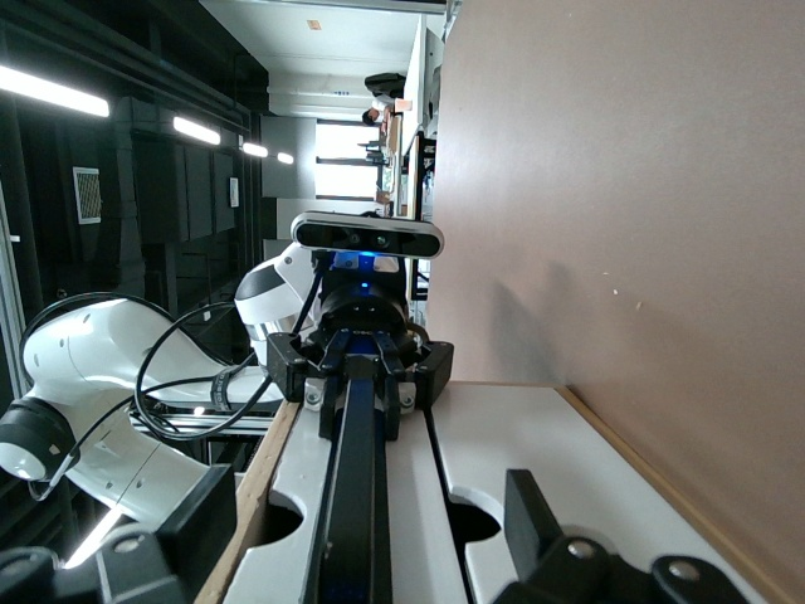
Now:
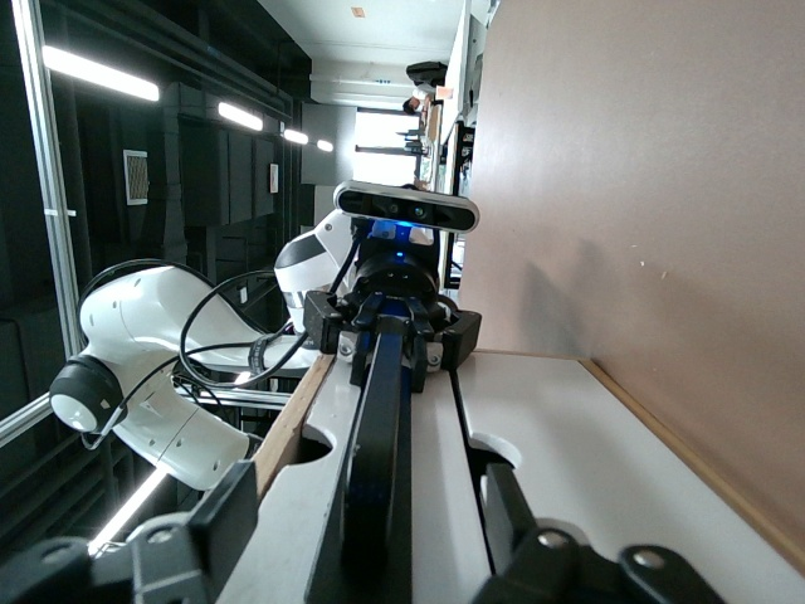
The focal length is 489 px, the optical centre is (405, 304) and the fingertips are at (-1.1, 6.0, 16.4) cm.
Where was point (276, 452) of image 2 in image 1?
[239, 531]
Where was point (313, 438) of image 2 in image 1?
[281, 505]
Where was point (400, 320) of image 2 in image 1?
[369, 359]
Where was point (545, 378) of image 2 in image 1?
[522, 411]
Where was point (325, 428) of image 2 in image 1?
[293, 494]
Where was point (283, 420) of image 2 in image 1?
[247, 488]
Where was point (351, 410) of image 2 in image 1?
[321, 469]
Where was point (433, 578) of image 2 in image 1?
out of view
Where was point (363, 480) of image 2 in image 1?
[337, 584]
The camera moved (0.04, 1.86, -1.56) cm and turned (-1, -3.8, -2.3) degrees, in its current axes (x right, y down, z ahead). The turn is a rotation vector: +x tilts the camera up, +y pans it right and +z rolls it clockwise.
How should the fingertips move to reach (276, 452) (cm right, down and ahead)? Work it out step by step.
Same point in image 1: (239, 531)
Lens distortion: small
Corrected for the turn = (239, 531) rotated by (1, 3.8, 2.3) degrees = (267, 510)
Parallax in y = 510 − 452 = 58 px
Pixels from centre = 510 − 304 = 206 px
Depth = (focal length × move down − pixels from centre × move ahead) / parallax = (489 × 1.86 − 206 × (-1.56)) / 58 = (909.54 − (-321.36)) / 58 = 1230.9 / 58 = 21.2 cm
Right of the camera = (x − centre x) × depth / focal length = (276 − 405) × 21.2 / 489 = -5.6 cm
Down from the camera = (y − centre y) × depth / focal length = (452 − 304) × 21.2 / 489 = 6.4 cm
From the fingertips = (right, down, depth) − fingertips = (-5.6, 6.4, 21.2) − (-1.1, 6.0, 16.4) = (-4.5, 0.4, 4.8) cm
Between the fingers? no
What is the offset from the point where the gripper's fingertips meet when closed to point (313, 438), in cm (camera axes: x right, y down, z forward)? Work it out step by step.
Same point in image 1: (281, 505)
Lens distortion: small
Corrected for the turn = (281, 505) rotated by (1, 3.8, 2.3) degrees = (308, 488)
Parallax in y = 488 − 438 = 50 px
Pixels from centre = 488 − 304 = 184 px
Depth = (focal length × move down − pixels from centre × move ahead) / parallax = (489 × 1.86 − 184 × (-1.56)) / 50 = (909.54 − (-287.04)) / 50 = 1196.58 / 50 = 23.9 cm
Right of the camera = (x − centre x) × depth / focal length = (313 − 405) × 23.9 / 489 = -4.5 cm
Down from the camera = (y − centre y) × depth / focal length = (438 − 304) × 23.9 / 489 = 6.5 cm
From the fingertips = (right, down, depth) − fingertips = (-4.5, 6.5, 23.9) − (-1.1, 6.0, 16.4) = (-3.4, 0.5, 7.5) cm
Between the fingers? no
